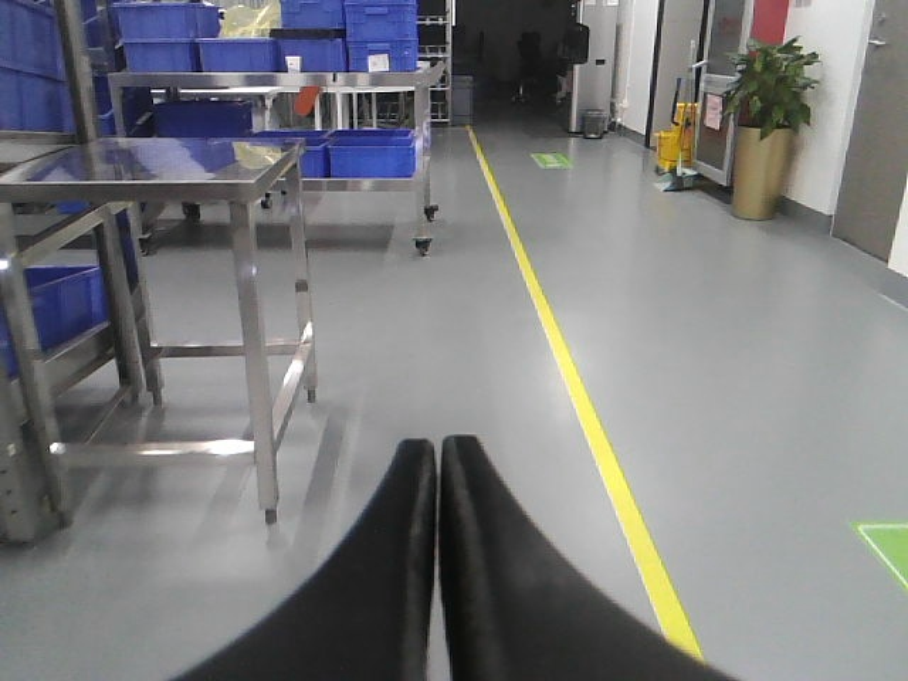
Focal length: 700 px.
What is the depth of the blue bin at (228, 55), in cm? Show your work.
Physical span ≈ 35.3 cm
Opposite edges: (200, 55), (277, 55)
Apparent span = 277 − 200 = 77 px
Depth = focal length × physical span / apparent span = 700 × 35.3 / 77 = 320.9 cm
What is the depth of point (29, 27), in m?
1.67
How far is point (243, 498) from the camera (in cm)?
166.1
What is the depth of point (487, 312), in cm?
278.6
